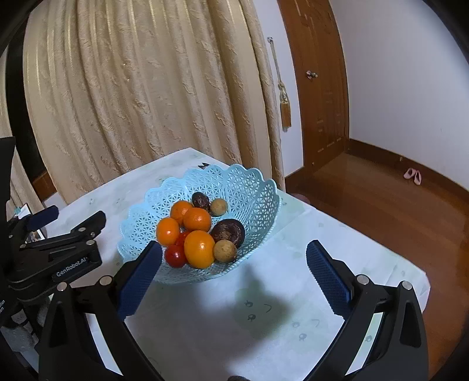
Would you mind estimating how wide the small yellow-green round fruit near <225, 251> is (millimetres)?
Looks like 24 mm.
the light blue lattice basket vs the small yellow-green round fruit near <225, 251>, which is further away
Farther: the light blue lattice basket
